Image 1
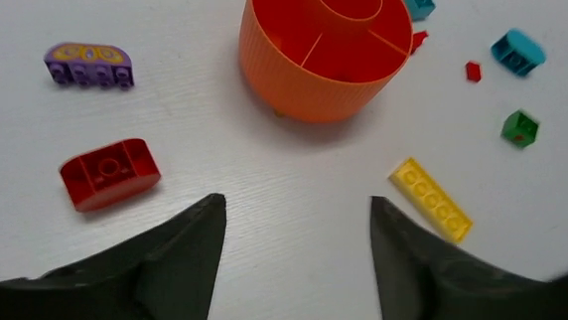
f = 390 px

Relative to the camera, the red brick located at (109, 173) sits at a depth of 28.1 cm.
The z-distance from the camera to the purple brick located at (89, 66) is 31.3 cm.
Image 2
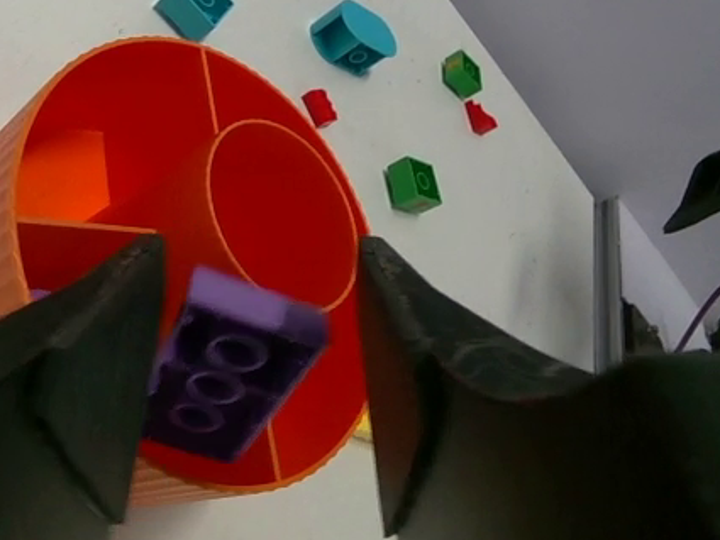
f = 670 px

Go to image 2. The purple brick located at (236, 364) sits 13.9 cm from the camera.
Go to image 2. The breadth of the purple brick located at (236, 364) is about 2.8 cm.
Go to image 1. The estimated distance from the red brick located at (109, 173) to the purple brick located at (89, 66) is 9.8 cm.
